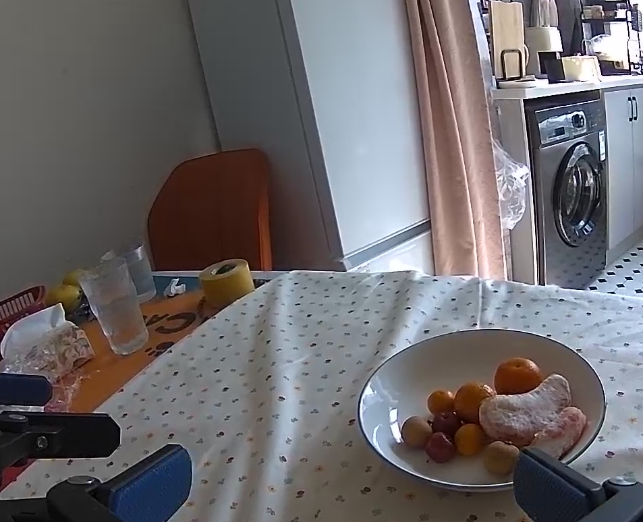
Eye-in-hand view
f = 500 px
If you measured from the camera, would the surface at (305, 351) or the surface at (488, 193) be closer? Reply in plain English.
The surface at (305, 351) is in front.
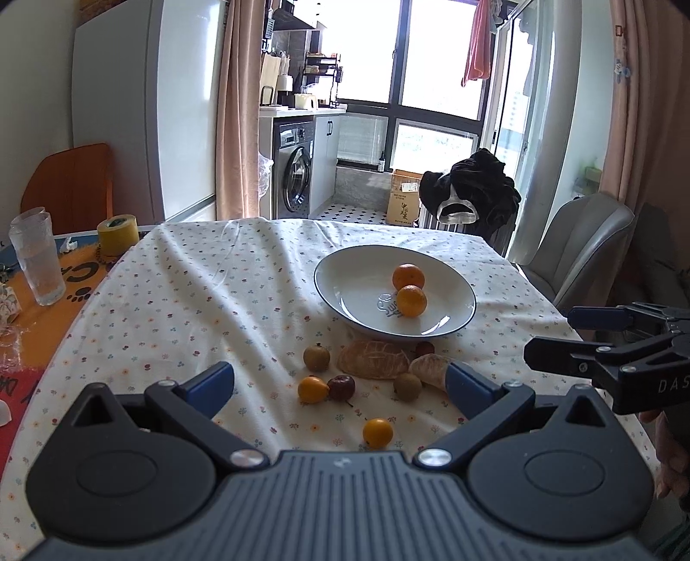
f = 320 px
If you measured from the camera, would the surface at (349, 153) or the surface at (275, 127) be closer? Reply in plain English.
The surface at (275, 127) is in front.
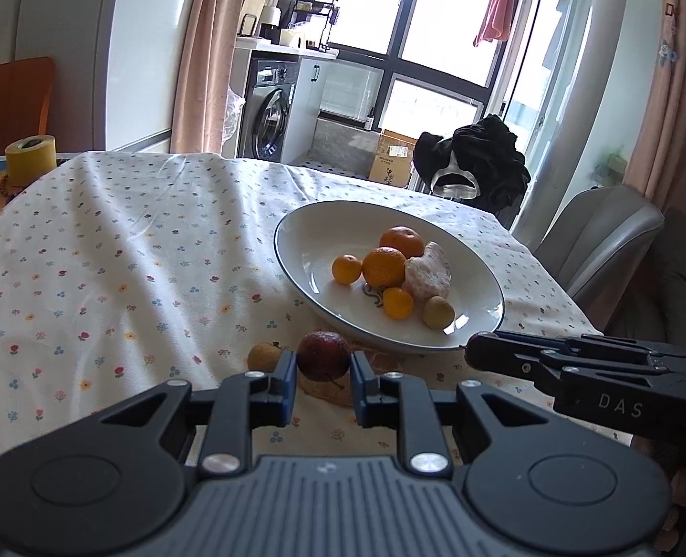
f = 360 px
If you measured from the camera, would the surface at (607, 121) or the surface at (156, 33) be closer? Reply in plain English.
The surface at (156, 33) is in front.
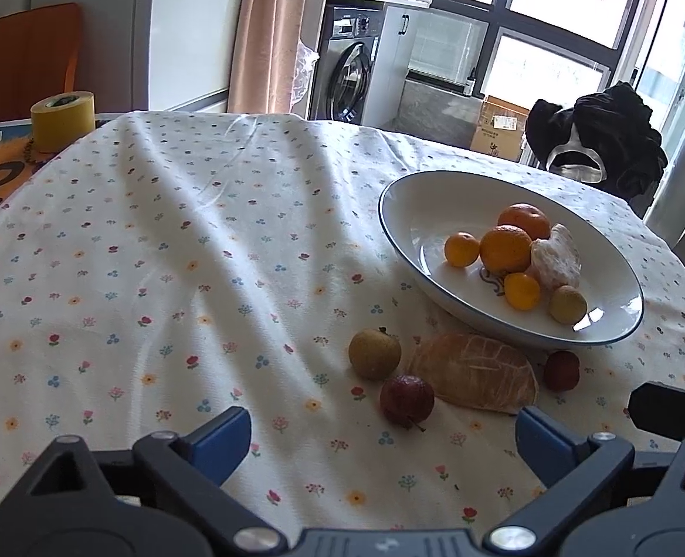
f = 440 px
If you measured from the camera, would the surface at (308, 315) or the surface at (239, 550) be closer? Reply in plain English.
The surface at (239, 550) is in front.
